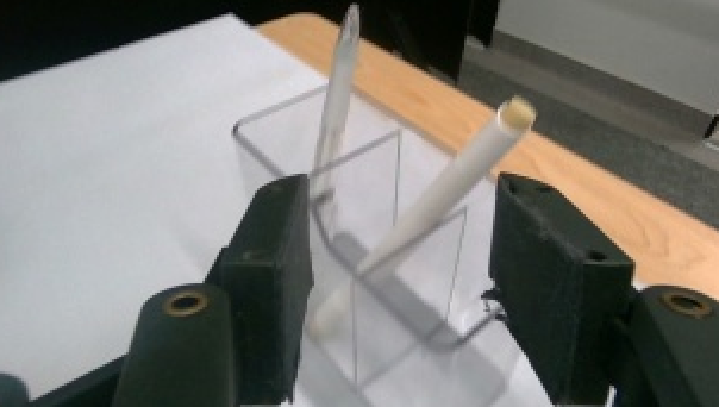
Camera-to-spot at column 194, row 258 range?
297mm
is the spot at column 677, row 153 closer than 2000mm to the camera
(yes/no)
Yes
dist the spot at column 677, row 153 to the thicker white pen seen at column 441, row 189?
1503mm
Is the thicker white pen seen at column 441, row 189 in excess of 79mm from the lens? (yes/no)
Yes
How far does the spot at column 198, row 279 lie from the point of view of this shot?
285mm
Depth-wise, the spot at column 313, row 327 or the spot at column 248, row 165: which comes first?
The spot at column 248, row 165
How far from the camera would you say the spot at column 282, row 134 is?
233mm
